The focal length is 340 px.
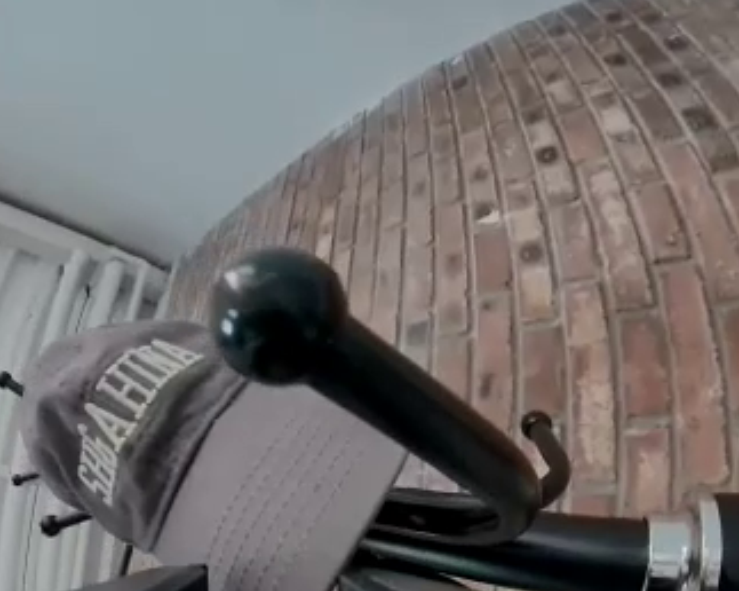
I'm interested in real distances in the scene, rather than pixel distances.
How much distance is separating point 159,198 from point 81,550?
4.768 feet

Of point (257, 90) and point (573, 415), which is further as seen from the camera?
point (257, 90)

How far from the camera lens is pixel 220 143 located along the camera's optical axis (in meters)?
1.042

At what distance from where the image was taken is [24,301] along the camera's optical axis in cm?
116.4

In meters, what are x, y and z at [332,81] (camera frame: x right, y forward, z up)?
(-0.069, 0.891, 0.556)

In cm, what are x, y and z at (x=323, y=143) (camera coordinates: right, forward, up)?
(-11.6, 102.7, 44.6)

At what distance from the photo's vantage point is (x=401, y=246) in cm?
65.3

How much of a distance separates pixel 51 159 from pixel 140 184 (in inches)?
14.36

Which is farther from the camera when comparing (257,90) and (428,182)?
(257,90)

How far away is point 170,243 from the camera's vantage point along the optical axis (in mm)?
1491

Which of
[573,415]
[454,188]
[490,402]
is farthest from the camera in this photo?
[454,188]

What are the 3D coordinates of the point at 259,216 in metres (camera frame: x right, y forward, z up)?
(-0.339, 1.106, 0.264)

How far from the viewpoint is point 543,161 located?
549 millimetres

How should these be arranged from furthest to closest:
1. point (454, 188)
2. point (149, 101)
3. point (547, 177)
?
point (149, 101) → point (454, 188) → point (547, 177)

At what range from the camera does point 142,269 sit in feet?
4.454

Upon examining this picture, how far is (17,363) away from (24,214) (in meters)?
0.702

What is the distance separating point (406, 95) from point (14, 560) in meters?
1.929

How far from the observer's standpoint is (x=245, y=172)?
1.161 metres

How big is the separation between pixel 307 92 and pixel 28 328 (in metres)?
1.563

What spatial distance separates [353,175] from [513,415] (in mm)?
649

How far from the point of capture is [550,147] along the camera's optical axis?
55.3cm

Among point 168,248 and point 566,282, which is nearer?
point 566,282

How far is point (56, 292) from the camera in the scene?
1.301m
